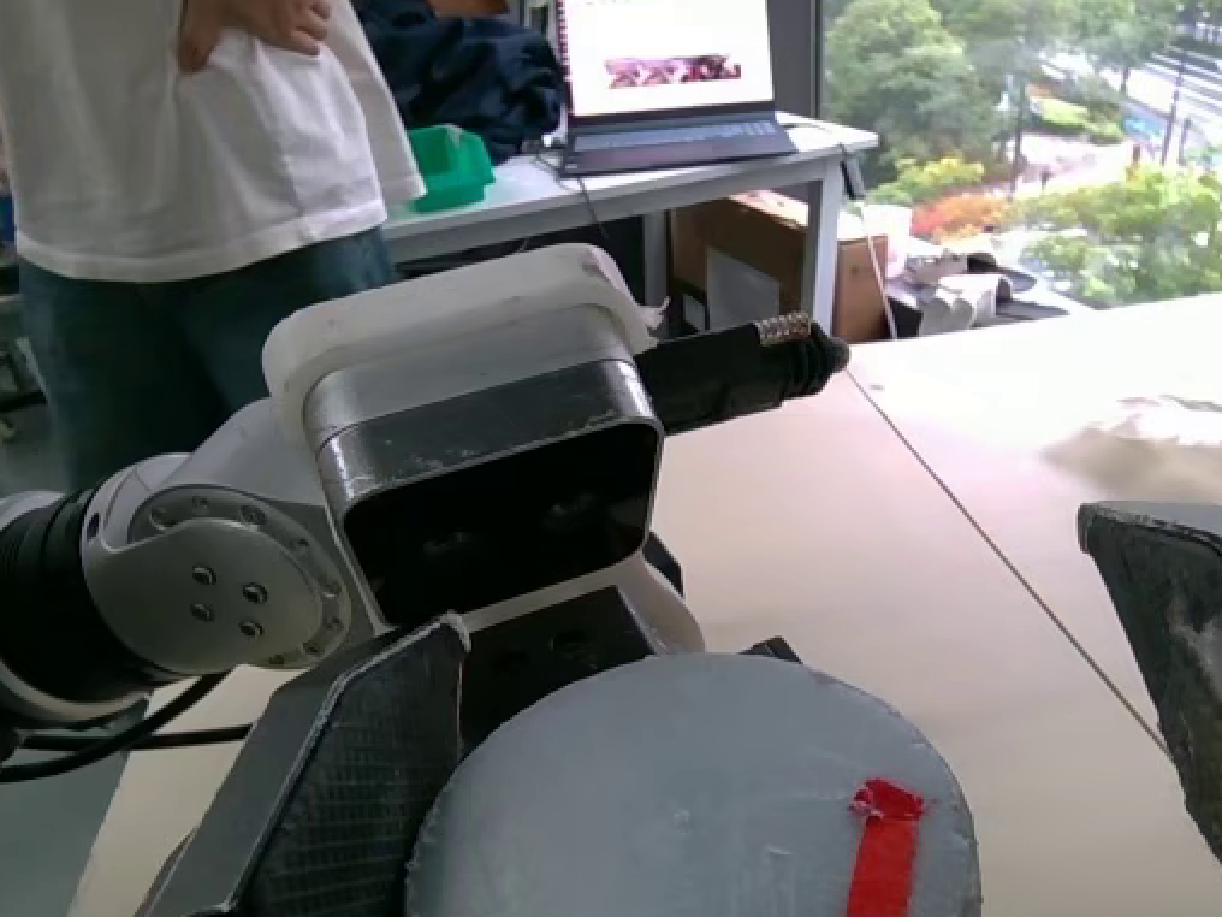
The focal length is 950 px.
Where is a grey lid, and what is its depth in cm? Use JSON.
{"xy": [631, 865], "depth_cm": 7.8}
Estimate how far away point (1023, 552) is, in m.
0.463
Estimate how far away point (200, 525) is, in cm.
20.9
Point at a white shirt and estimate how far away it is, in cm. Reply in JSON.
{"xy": [150, 169], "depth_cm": 87.6}
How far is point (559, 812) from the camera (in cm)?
8.2
